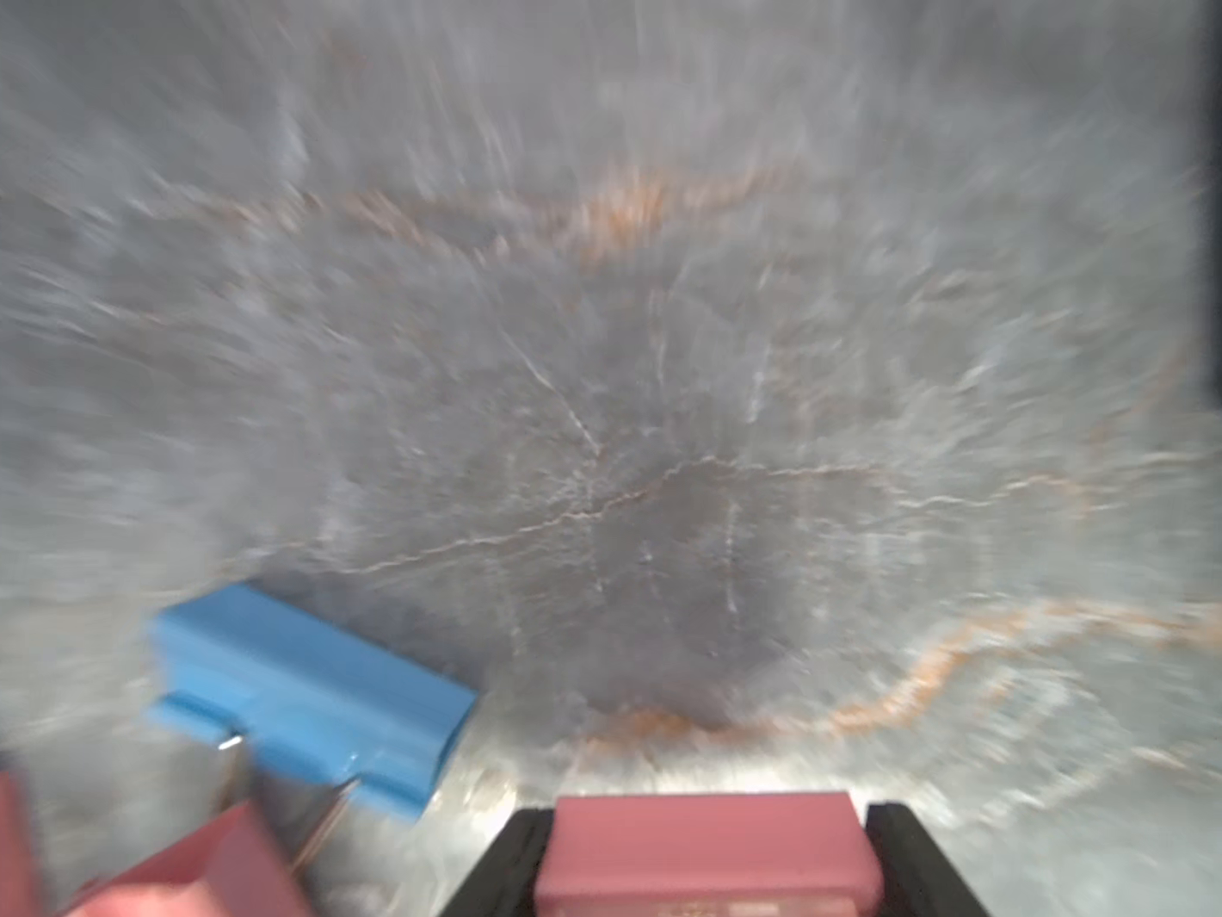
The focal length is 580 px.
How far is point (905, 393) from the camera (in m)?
0.126
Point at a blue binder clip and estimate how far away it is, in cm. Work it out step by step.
Position in the image: (342, 715)
Endpoints: (152, 632), (446, 760)
Span in the image = √((446 − 152)² + (760 − 632)²) = 321 px
Real span ≈ 5.2 cm
Depth = focal length × real span ÷ span in the image = 580 × 5.2 ÷ 321 = 9.4 cm
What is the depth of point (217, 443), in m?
0.112
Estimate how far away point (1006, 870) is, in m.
0.135
